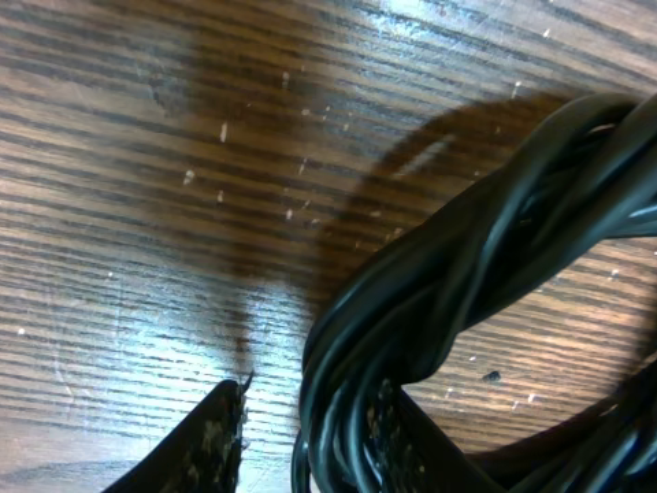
The z-distance from the camera to the spot at pixel <386, 212> is 8.9 cm.
From the lens, the spot at pixel <352, 63> is about 7.7 cm away.
The distance between the lens and the spot at pixel <258, 228> is 8.7 cm.
Along the camera's viewing axis, the spot at pixel <111, 74> is 7.4 cm out.
The straight-line distance between the spot at pixel <352, 63> and the spot at pixel <386, 212> is 2.9 cm.
The image puts the spot at pixel <86, 195> at a depth of 8.2 cm.
In this image, the depth of the spot at pixel <466, 314> is roughly 8.0 cm.
